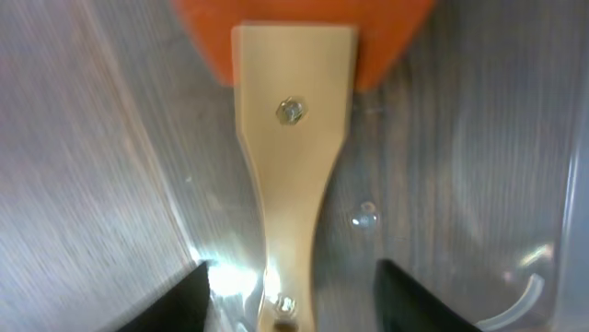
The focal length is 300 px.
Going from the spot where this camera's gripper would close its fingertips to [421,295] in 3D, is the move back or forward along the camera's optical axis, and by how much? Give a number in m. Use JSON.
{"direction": "back", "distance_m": 0.027}

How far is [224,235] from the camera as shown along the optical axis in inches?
5.32

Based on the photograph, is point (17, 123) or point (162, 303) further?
point (17, 123)

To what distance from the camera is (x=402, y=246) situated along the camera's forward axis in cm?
13.5

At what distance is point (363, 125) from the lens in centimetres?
11.6

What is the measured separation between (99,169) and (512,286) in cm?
19.6

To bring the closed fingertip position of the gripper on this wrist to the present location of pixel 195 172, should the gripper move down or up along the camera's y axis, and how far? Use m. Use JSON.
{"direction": "up", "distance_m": 0.032}

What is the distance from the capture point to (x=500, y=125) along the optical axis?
0.12 metres

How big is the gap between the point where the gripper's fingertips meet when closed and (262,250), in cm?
4.5

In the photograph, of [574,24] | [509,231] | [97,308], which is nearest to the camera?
[574,24]

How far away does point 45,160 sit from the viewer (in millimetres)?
124

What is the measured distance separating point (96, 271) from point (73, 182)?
0.157ft

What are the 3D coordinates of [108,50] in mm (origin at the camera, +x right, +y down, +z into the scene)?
(-67, -42, 108)

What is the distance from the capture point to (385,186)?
0.409 feet

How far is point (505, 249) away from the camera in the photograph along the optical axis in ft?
0.44

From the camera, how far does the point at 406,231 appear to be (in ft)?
0.43

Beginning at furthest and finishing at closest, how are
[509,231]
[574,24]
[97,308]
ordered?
1. [97,308]
2. [509,231]
3. [574,24]

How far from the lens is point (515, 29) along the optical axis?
103 mm

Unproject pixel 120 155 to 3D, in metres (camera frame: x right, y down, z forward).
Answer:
(-0.071, -0.004, 0.122)

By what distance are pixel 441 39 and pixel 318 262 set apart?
0.10 metres

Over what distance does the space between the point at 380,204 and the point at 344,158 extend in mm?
27

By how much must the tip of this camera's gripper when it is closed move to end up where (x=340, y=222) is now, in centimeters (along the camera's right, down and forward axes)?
(2.1, -1.0, 3.6)

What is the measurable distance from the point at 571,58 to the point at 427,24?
5.4cm

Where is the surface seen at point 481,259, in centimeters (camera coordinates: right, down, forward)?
(8.8, 4.4, 13.7)

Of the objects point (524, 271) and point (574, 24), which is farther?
point (524, 271)

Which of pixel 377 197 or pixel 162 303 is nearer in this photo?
pixel 162 303

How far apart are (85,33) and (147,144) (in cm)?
4.4
